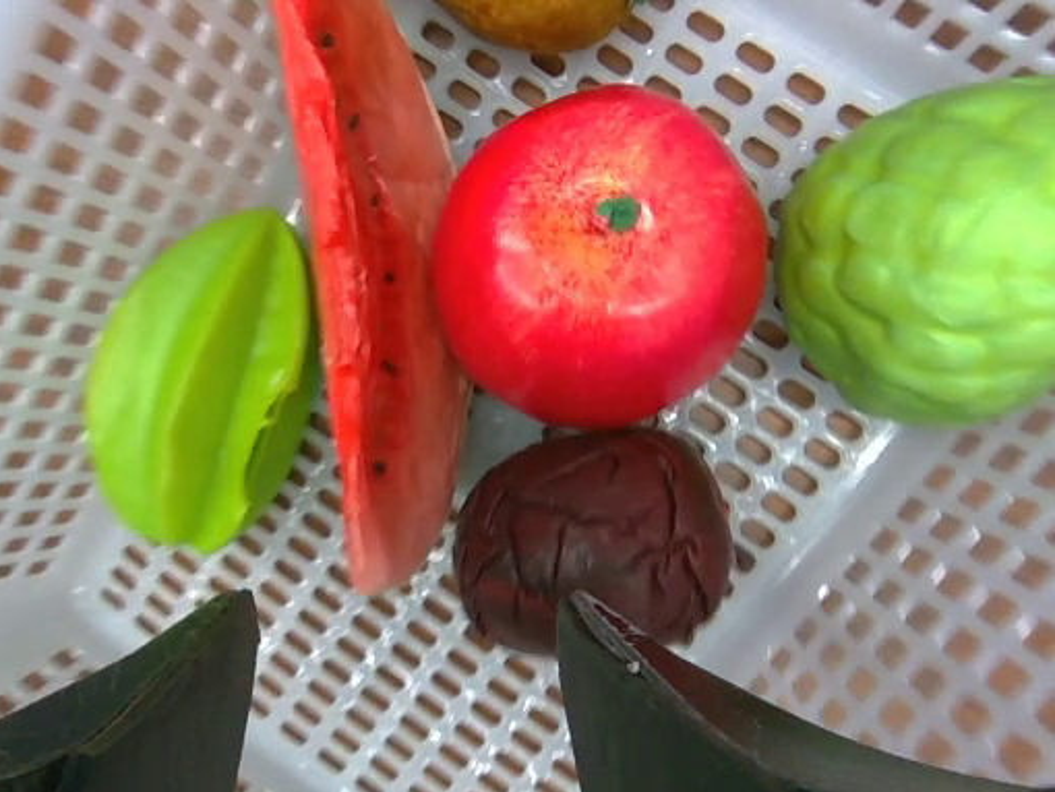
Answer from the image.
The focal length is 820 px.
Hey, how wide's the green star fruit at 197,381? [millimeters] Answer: ~60 mm.
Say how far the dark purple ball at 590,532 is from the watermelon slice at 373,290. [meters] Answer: ~0.074 m.
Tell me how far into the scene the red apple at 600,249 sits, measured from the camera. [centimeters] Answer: ~16.5 cm.
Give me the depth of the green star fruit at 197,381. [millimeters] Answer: ~206 mm.
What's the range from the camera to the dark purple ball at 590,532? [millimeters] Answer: ~185 mm.
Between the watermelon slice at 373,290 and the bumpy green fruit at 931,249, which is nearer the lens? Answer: The bumpy green fruit.
